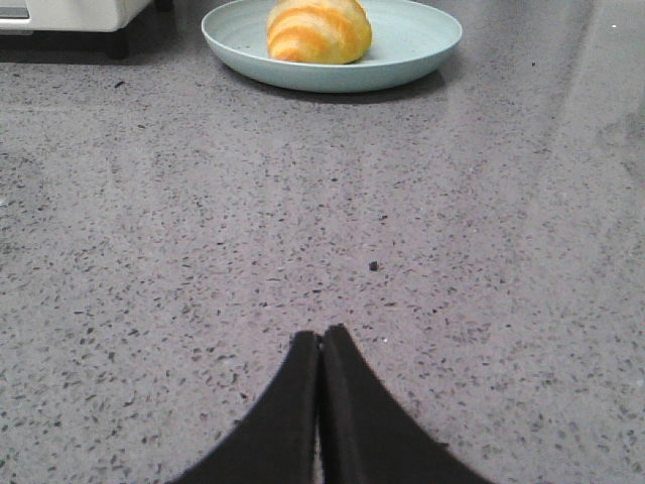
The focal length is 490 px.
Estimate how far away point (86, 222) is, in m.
0.22
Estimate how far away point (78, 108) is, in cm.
31.8
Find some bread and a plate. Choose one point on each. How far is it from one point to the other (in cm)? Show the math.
Bread: at (307, 30), depth ≈ 35.0 cm
Plate: at (415, 35), depth ≈ 43.5 cm
Gap across the image ≈ 9.6 cm
Depth gap = 43.5 - 35.0 = 8.5 cm
Total distance = sqrt(gap across the image^2 + depth gap^2) = sqrt(9.6^2 + 8.5^2) = 12.8 cm
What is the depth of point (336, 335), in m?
0.11
